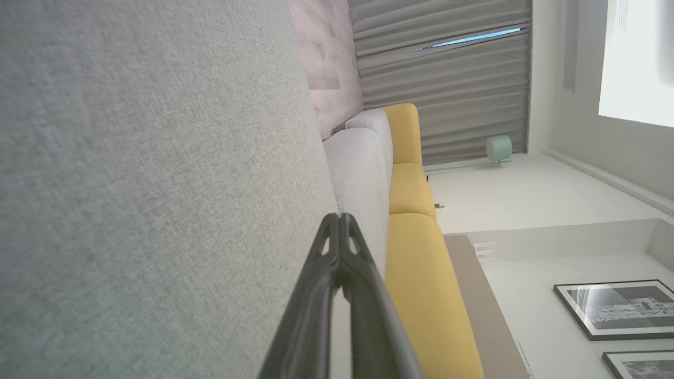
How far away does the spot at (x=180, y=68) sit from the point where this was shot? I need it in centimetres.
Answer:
Approx. 13.5 centimetres.
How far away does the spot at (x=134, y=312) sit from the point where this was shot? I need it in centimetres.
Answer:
Approx. 10.3 centimetres.
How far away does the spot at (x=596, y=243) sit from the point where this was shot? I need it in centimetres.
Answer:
Approx. 175.4 centimetres.
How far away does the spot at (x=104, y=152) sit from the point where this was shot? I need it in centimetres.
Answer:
Approx. 9.7 centimetres.
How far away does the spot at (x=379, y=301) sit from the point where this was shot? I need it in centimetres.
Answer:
Approx. 6.4 centimetres.
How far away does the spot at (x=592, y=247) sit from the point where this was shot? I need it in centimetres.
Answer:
Approx. 177.2 centimetres.
